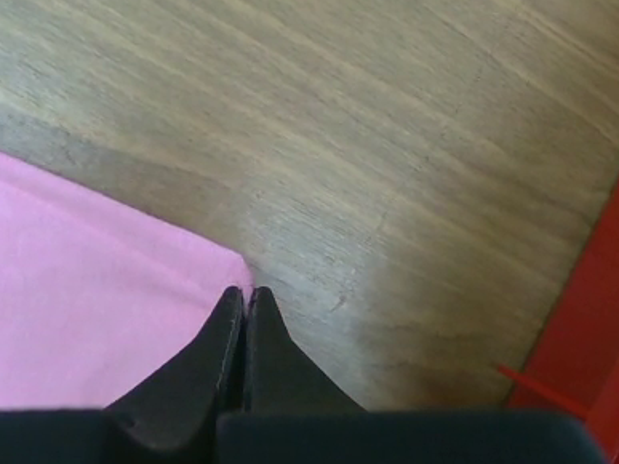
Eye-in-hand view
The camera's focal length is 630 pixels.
Measure how far the spot at (453, 146) and the spot at (615, 356) are from each other. [mm]
81 mm
How far do you reckon the spot at (274, 392) is from the spot at (67, 148) (mm)?
134 mm
Tell me: the spot at (615, 356) or the spot at (559, 224), which is nearer the camera?
the spot at (615, 356)
Give me the depth of the spot at (506, 13). [mm]
214 mm
Tell me the distance between the camera and the spot at (453, 146). [mm]
213 mm
Let me know the depth of the spot at (274, 392). [mm]
86 mm
How far is the spot at (67, 148) from me, looking through this camera (mm)?
190 mm
